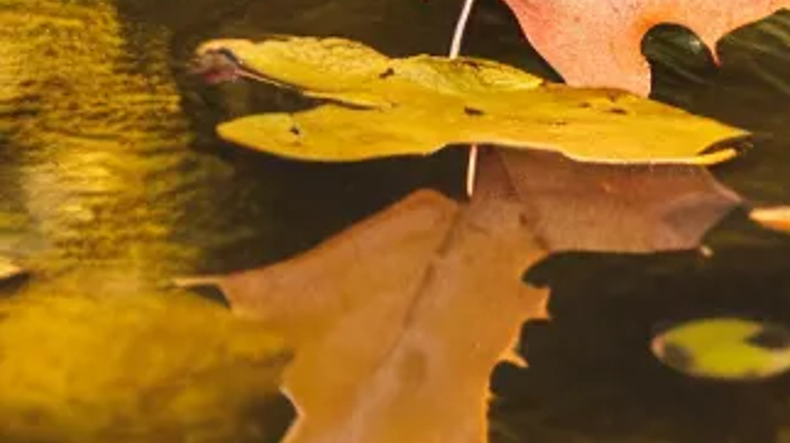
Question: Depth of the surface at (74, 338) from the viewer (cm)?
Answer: 60.8 cm

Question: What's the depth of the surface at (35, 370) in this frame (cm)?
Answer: 59.8 cm

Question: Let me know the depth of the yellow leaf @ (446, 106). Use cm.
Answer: 67.3 cm

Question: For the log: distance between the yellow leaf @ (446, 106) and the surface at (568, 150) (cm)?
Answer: 2.7 cm

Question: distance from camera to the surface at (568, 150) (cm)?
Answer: 65.8 cm

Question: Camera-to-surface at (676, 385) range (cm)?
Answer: 59.3 cm

